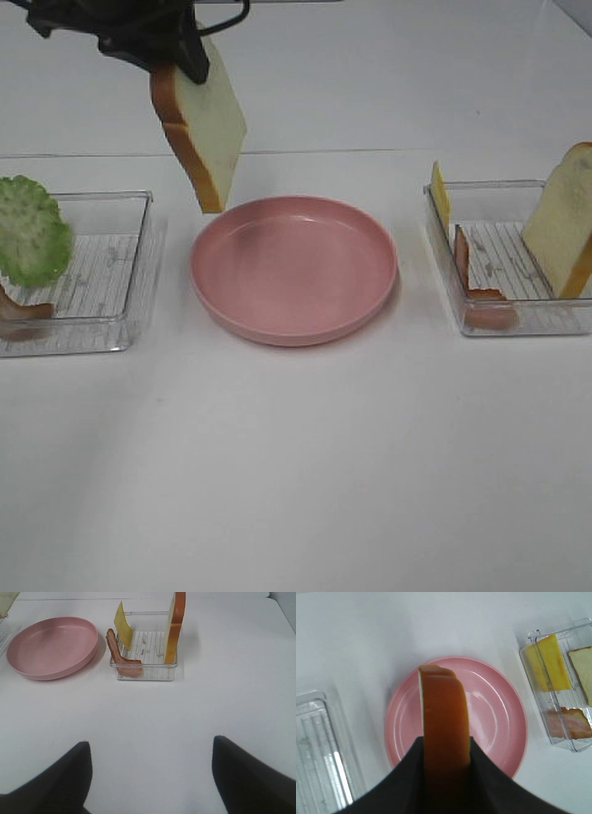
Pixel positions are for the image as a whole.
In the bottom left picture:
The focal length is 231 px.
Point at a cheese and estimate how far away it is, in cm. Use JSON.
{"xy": [122, 624], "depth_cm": 52.2}
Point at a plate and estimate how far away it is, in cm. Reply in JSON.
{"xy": [50, 647], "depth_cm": 55.4}
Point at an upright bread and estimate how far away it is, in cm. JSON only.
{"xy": [176, 626], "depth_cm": 42.2}
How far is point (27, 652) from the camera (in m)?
0.546
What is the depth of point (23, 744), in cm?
39.8
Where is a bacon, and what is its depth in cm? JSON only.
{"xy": [118, 655], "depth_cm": 46.2}
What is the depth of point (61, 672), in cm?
46.8
